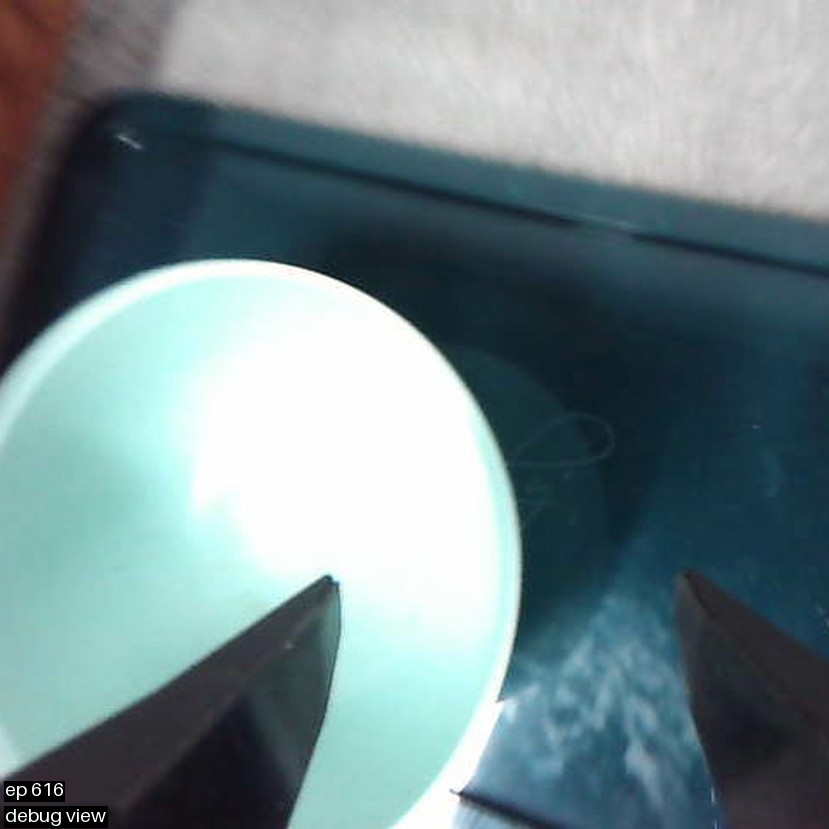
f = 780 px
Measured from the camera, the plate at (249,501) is 20 centimetres away.
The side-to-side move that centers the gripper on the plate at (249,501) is 7 centimetres to the left.
